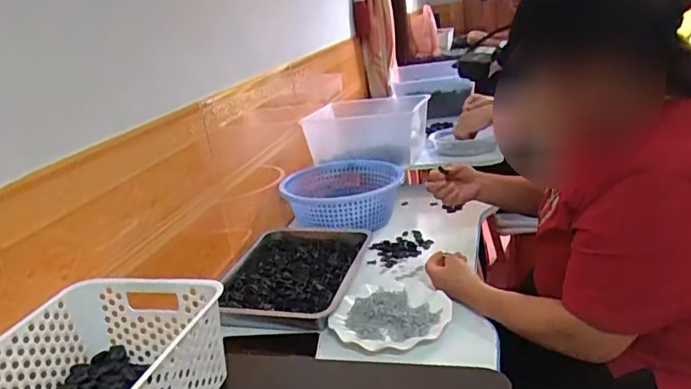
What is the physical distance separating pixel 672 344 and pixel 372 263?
53.9 cm

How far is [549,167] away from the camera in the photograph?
1.050 metres

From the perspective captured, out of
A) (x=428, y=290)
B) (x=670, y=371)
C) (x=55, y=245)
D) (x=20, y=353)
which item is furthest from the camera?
(x=428, y=290)

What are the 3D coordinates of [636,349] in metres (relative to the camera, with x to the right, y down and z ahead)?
(0.370, 0.198, 0.704)

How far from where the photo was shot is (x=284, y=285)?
1004 millimetres

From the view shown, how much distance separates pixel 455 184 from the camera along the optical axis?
1035 millimetres

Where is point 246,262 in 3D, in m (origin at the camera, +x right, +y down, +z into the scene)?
(-0.196, 0.134, 1.096)

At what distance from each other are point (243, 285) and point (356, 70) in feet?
4.423

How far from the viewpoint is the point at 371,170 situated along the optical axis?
138.4 cm

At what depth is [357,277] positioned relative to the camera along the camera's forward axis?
1004mm

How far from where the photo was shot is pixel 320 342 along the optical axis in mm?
861

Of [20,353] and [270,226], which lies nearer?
[20,353]

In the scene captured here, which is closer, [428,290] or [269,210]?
[428,290]

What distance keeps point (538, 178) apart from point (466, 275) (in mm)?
293

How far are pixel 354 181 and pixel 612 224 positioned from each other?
30.67 inches

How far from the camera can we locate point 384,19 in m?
2.086

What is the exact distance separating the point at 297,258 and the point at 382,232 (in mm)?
206

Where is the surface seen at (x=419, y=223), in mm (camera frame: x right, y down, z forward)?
(169, 67, 1268)

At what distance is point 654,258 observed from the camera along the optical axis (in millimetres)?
665

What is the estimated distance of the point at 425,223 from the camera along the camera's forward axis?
128.6 cm

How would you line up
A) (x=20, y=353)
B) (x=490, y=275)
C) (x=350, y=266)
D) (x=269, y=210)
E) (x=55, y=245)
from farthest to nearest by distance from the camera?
(x=490, y=275) > (x=269, y=210) > (x=350, y=266) > (x=55, y=245) > (x=20, y=353)

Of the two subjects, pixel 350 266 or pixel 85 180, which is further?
pixel 350 266

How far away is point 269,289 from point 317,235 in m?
0.212
